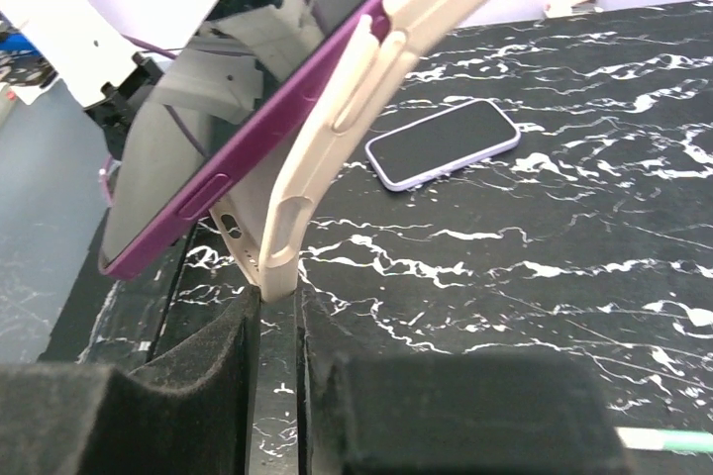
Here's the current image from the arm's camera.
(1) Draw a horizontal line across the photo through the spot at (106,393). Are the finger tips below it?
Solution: No
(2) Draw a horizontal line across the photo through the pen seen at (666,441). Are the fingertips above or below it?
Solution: Above
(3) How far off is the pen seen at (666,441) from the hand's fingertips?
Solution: Approximately 300mm
